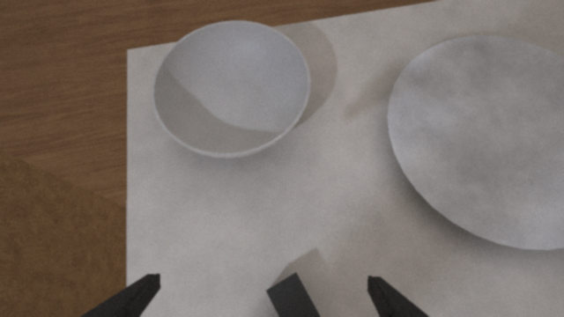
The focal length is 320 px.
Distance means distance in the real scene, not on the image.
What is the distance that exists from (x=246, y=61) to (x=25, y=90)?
155.8 centimetres

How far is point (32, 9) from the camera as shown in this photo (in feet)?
5.371

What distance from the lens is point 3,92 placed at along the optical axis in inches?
57.24

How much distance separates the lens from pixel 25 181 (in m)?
0.666

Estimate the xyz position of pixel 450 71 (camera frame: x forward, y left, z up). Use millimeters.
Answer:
(384, -203, 105)

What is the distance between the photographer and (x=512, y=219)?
1.039 feet

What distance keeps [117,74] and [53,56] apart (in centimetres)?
34.8

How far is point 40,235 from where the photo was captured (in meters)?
0.681

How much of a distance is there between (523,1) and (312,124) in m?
0.345

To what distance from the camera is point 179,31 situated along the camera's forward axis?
5.108ft

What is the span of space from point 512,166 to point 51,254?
2.822 ft

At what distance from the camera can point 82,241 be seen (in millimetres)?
817

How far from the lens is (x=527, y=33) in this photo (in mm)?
413

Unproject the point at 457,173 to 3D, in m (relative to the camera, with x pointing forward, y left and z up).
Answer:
(0.344, -0.189, -0.016)

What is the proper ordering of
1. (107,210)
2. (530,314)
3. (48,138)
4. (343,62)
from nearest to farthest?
1. (530,314)
2. (343,62)
3. (107,210)
4. (48,138)

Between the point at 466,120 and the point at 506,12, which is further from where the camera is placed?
the point at 506,12

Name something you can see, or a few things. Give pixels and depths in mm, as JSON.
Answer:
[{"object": "block", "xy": [292, 298], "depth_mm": 281}, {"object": "bowl", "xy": [231, 89], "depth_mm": 390}, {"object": "plate", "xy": [486, 136], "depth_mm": 358}]

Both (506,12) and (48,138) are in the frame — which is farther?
(48,138)
